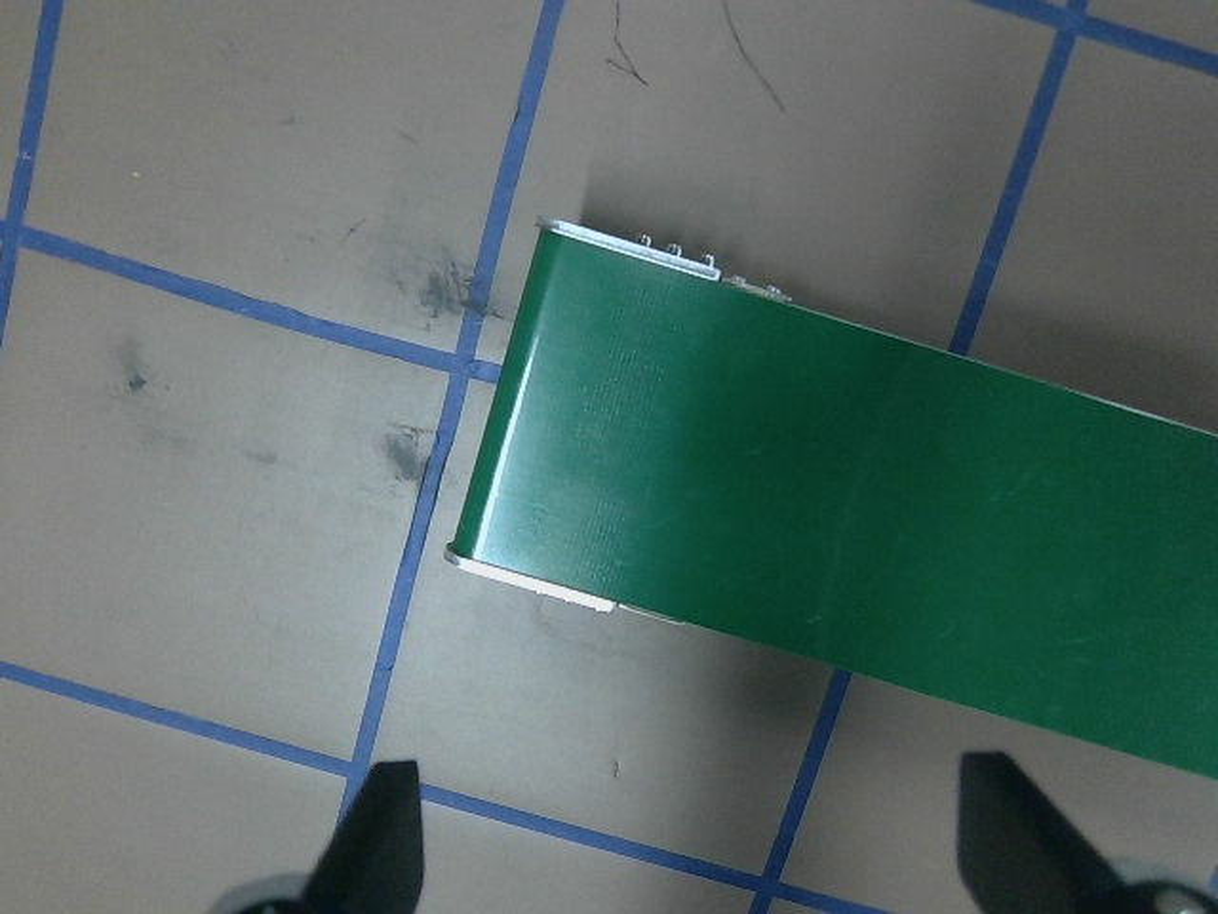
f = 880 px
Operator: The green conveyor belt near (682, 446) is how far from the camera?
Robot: 39.6 centimeters
